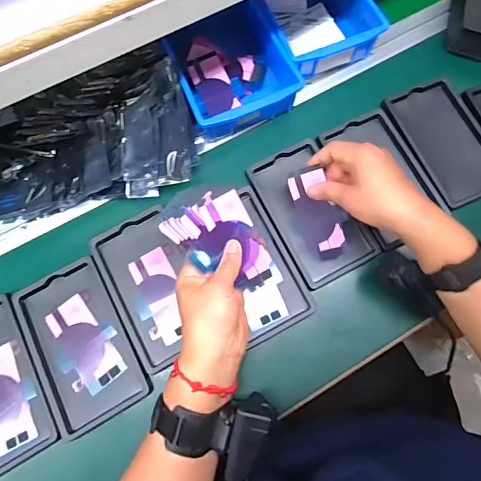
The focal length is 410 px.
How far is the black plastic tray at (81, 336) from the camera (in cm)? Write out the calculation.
Edge pixels: (49, 276), (112, 416)
Real size ≈ 16.2 cm
Size in the image = √((112 - 49)² + (416 - 276)²) = 154 px
Distance = focal length · real size / size in the image = 410 · 16.2 / 154 = 43.1 cm
